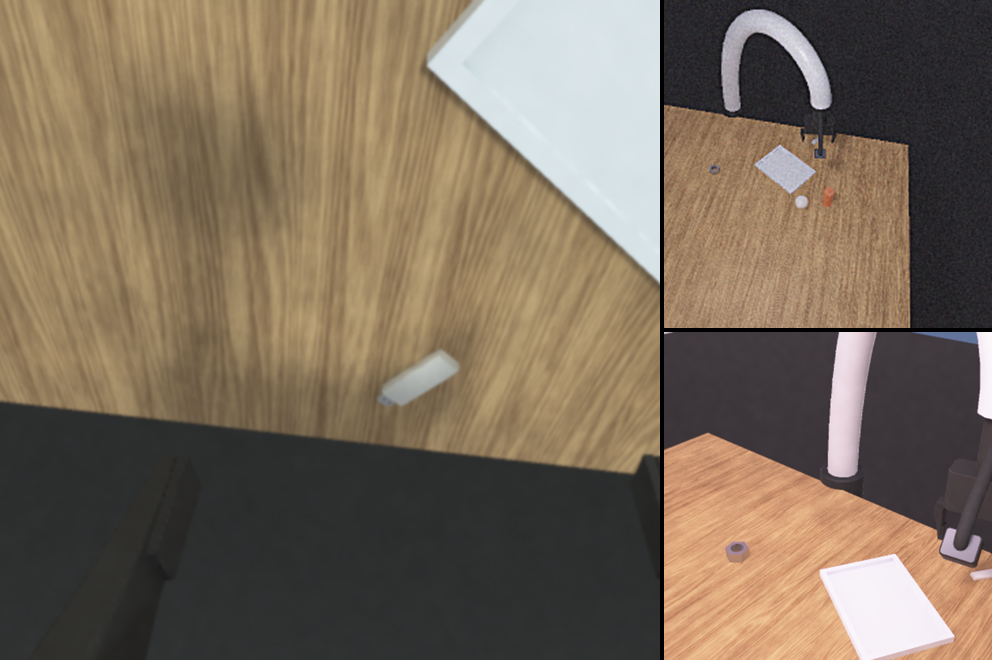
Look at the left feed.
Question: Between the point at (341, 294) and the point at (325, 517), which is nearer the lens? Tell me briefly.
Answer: The point at (341, 294) is the nearer one.

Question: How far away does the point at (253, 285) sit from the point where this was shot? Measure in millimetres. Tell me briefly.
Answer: It's about 260 mm away.

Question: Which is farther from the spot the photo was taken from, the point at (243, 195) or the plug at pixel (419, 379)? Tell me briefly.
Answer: It's the plug at pixel (419, 379).

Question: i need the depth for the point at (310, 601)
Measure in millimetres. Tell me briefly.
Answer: Its depth is about 2375 mm.

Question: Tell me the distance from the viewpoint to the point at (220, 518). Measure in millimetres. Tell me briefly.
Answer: Looks like 1986 mm.

